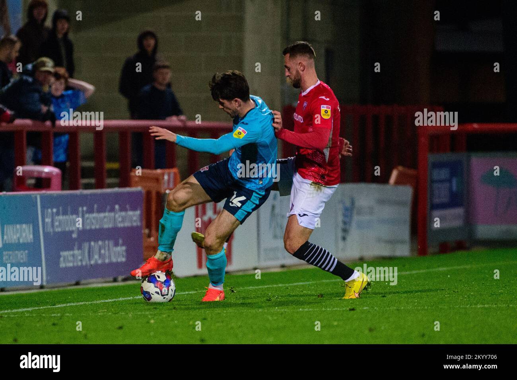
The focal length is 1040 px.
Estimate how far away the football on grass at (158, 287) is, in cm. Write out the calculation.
Edges: (140, 287), (175, 287)
Real span ≈ 32.4 cm
Apparent span = 175 - 140 = 35 px
Depth = focal length · real span / apparent span = 1040 · 32.4 / 35 = 962.7 cm
